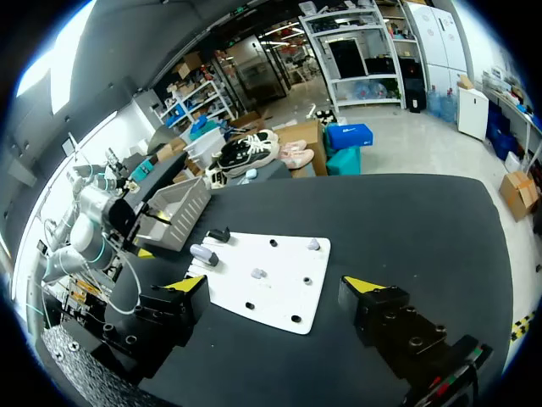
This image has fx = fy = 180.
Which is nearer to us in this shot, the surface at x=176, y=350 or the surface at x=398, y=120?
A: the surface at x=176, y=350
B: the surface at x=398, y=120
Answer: A: the surface at x=176, y=350
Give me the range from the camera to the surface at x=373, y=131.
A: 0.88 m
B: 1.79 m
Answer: B: 1.79 m
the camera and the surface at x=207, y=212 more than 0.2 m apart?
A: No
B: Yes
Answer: B: Yes
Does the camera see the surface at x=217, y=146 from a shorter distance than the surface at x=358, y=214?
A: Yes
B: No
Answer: B: No
